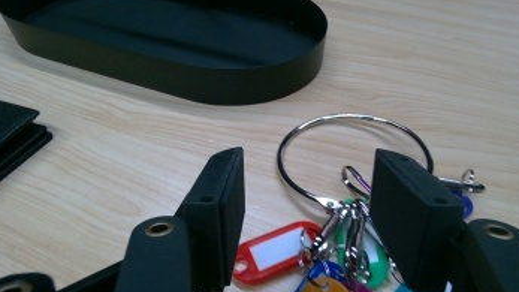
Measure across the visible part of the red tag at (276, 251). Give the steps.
Actual span ≈ 2.0 cm
Edge pixels: (269, 232), (284, 270)
Apparent span = √((284 − 269)² + (270 − 232)²) = 41 px
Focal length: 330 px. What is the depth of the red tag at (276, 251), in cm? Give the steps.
Distance from the camera = focal length × actual span / apparent span = 330 × 2.0 / 41 = 16.1 cm
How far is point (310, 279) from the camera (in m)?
0.129
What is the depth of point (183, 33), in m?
0.305
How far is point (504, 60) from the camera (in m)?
0.301
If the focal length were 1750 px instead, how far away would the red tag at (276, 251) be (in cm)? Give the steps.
Distance from the camera = focal length × actual span / apparent span = 1750 × 2.0 / 41 = 85.4 cm
